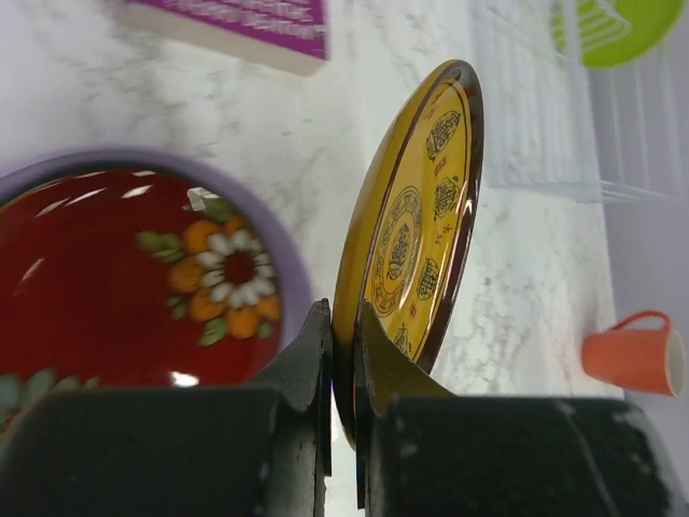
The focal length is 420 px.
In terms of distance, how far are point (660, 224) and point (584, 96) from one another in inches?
9.54

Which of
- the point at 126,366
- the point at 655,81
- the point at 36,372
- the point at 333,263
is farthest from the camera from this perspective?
the point at 655,81

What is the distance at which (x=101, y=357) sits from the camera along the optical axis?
20.8cm

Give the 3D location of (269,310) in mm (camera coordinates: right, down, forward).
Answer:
(-49, 31, 258)

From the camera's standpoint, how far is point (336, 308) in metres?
0.117

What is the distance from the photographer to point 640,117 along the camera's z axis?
69.1cm

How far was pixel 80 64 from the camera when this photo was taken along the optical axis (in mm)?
223

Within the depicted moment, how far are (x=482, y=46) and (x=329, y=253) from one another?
337 mm

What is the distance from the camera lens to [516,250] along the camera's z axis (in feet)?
1.615

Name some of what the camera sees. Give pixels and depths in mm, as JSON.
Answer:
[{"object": "yellow plate", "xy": [416, 232], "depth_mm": 203}, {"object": "red plate", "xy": [129, 280], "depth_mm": 219}]

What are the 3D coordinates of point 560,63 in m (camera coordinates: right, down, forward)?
(0.310, -0.292, 0.618)

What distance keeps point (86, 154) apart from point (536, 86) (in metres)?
0.554

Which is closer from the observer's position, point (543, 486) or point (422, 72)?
point (543, 486)

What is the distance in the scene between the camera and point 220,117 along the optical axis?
0.271m

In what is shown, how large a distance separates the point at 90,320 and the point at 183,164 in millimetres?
92

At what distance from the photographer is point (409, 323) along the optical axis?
0.705 ft

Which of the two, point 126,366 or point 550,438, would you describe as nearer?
point 550,438

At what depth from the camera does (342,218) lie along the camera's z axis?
12.96 inches
